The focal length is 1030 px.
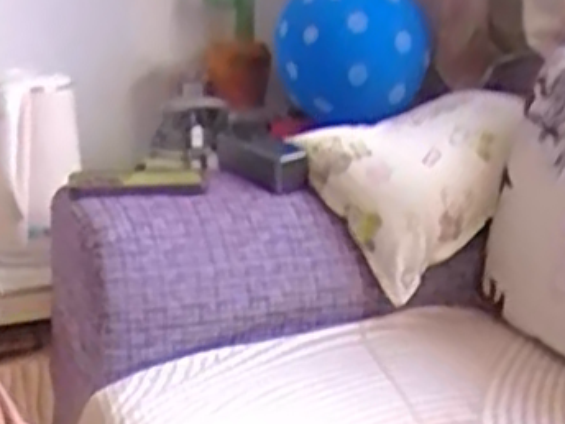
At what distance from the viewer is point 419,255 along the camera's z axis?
116.9cm

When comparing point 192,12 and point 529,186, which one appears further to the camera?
point 192,12

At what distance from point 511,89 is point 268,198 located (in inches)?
13.10

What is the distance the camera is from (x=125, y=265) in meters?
1.132

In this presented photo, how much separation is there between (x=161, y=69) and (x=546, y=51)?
23.94 inches

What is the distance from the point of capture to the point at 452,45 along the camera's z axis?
1.441m

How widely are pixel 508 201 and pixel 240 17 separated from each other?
1.885ft

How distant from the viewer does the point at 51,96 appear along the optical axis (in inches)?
54.26

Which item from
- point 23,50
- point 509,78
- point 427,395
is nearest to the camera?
point 427,395

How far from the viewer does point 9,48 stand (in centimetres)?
154.3

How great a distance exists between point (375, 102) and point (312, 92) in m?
0.086

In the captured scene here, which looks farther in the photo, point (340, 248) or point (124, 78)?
point (124, 78)

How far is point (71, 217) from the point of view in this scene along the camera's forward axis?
120.7cm

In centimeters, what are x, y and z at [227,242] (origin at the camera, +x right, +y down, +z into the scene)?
(-6.5, 3.6, 122.4)

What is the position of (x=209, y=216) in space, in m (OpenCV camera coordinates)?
(-0.084, 0.005, 1.199)

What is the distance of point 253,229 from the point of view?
1.225 m

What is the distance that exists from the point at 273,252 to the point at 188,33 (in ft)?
1.671

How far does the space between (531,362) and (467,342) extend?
0.276 feet

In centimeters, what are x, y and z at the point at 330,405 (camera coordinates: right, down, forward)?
(5.2, 20.8, 111.3)

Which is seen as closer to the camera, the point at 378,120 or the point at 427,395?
the point at 427,395

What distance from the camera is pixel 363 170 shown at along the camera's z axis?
3.886 ft

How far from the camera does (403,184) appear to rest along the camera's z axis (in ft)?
3.937

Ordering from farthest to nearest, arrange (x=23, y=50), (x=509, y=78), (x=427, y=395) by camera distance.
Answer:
(x=23, y=50) > (x=509, y=78) > (x=427, y=395)
